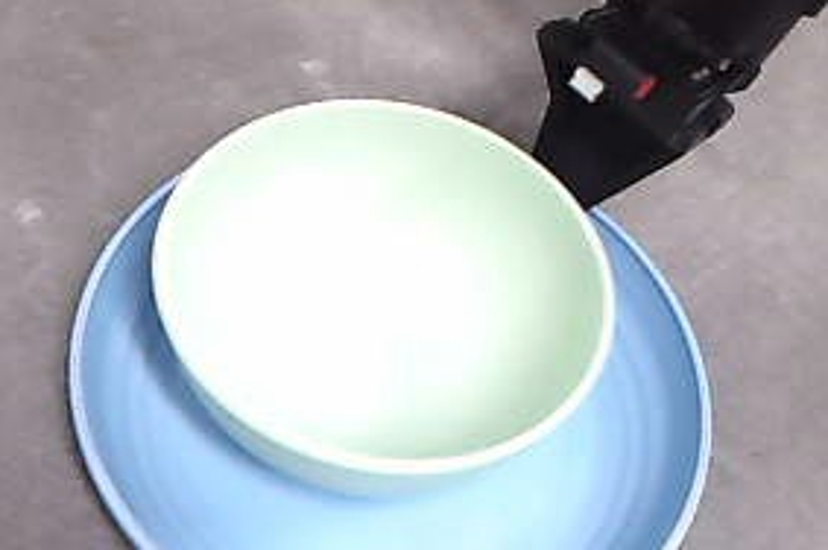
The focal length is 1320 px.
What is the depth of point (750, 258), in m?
0.49
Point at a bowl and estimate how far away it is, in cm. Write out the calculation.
Location: (387, 299)
Edge pixels: (186, 372), (576, 205)
Span in pixels = sqrt((576 - 186)**2 + (372 - 205)**2) = 424 px
Real span ~ 13.4 cm
Distance from the camera = focal length * real span / span in pixels = 1320 * 13.4 / 424 = 41.7 cm
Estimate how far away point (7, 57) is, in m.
0.48
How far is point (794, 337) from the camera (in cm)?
47.7
